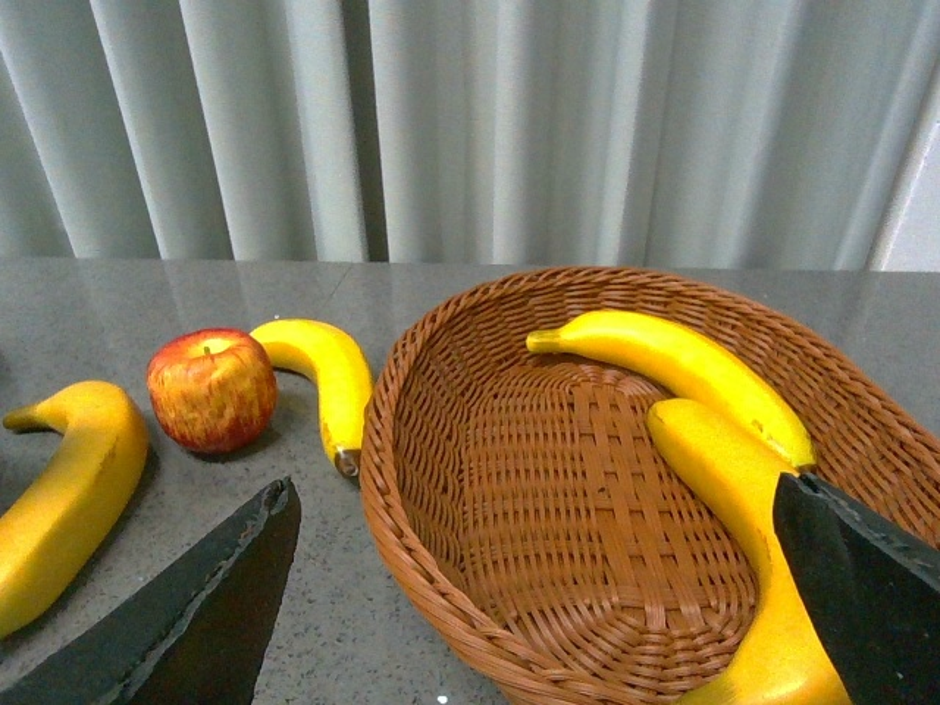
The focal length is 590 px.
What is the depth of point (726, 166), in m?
0.605
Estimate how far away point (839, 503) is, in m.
0.086
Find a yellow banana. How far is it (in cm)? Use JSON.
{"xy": [670, 353], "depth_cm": 37.3}
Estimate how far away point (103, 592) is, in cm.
26.8
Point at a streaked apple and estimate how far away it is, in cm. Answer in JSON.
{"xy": [210, 378], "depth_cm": 32.6}
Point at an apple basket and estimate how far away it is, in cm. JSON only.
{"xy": [533, 525], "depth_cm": 28.8}
